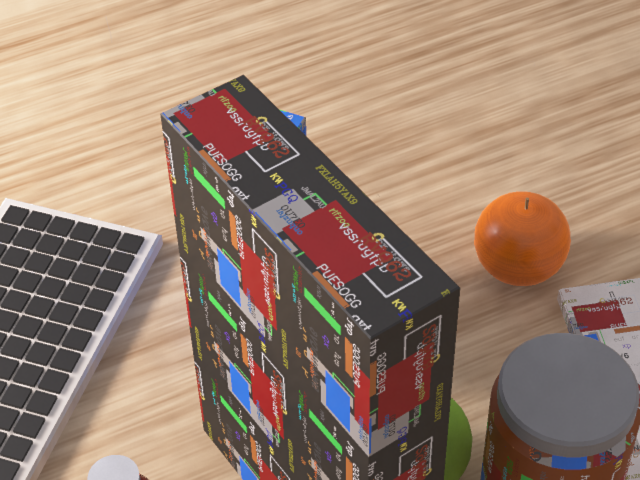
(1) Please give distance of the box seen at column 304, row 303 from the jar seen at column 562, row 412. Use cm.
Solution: around 19.9cm
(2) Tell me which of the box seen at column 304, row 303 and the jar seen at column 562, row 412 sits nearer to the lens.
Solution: the box
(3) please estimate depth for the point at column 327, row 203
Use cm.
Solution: around 70.6cm
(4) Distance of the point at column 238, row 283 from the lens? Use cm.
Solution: around 77.0cm
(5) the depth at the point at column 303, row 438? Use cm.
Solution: around 79.6cm
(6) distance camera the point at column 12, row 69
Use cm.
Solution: around 122.2cm
